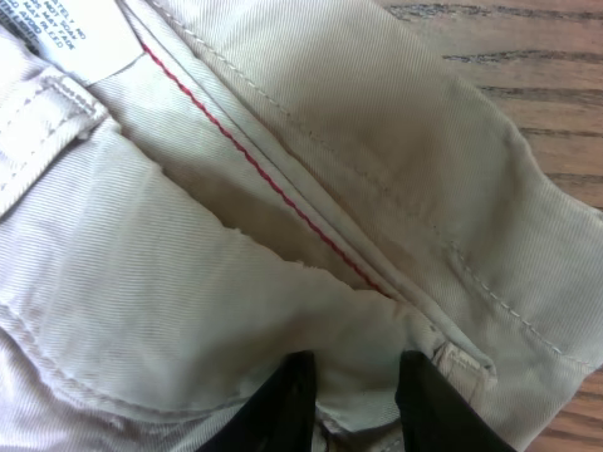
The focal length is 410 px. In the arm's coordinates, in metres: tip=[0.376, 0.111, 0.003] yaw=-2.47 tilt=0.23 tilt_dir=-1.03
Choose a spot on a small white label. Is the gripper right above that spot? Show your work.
Small white label: at (74, 32)
Where the gripper would land: (355, 360)
Gap right in the picture ≈ -0.065 m
Gap up in the picture ≈ 0.077 m
Picture right, in the arm's axes = (cos(yaw), sin(yaw)) = (cos(-2.47), sin(-2.47)) = (-0.783, -0.622)
Picture up, in the arm's axes = (-sin(yaw), cos(yaw)) = (0.622, -0.783)
Move = gap right * picture right + gap up * picture up = -0.065 * (-0.783, -0.622) + 0.077 * (0.622, -0.783) = (0.099, -0.020) m
New position = tip + move = (0.376, 0.111) + (0.099, -0.020) = (0.475, 0.091) m
Length of the move = sqrt(0.099^2 + (-0.020)^2) = 0.101 m
Lined up (within 0.02 m)? 0.101 >= 0.02, so no
